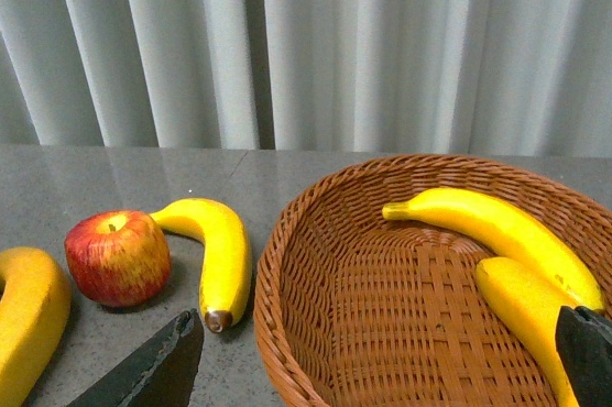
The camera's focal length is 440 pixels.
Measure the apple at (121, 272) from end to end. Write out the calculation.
Actual size ≈ 7.7 cm
Edge pixels: (106, 211), (130, 306)
Apparent size = √((130 − 106)² + (306 − 211)²) = 98 px
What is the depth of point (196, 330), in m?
0.10
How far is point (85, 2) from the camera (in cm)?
55.9
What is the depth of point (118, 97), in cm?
63.0
